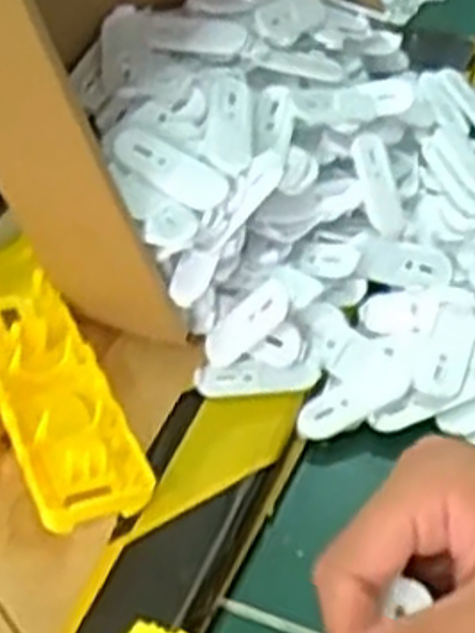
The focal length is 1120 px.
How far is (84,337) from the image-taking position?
1.585 ft

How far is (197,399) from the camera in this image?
45.9cm

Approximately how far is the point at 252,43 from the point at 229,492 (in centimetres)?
18.8

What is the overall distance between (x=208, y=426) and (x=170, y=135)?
4.53 inches

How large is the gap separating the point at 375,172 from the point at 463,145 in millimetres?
64

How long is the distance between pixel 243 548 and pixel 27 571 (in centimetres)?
7.7

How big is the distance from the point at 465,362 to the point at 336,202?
87mm

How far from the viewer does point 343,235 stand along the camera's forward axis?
484 millimetres

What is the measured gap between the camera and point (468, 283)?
483 mm

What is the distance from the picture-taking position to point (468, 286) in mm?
482

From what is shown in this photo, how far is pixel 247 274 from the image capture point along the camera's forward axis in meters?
0.468

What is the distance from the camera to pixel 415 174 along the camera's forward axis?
515 millimetres

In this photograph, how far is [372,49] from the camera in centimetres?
53.4

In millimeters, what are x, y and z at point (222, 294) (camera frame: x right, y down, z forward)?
(-6, -9, 467)

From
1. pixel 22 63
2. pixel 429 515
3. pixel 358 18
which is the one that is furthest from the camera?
pixel 358 18

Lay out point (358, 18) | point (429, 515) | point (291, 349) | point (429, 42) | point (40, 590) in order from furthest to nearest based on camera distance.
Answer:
point (429, 42)
point (358, 18)
point (291, 349)
point (40, 590)
point (429, 515)

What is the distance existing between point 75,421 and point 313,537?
0.103 m

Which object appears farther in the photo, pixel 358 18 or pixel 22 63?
pixel 358 18

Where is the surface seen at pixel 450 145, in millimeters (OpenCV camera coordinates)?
(101, -81, 524)

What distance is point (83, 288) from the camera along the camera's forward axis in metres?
0.474

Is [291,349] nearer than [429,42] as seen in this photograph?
Yes

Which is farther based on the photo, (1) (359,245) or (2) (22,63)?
(1) (359,245)

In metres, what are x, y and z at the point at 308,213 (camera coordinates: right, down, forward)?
(0.030, -0.044, 0.475)
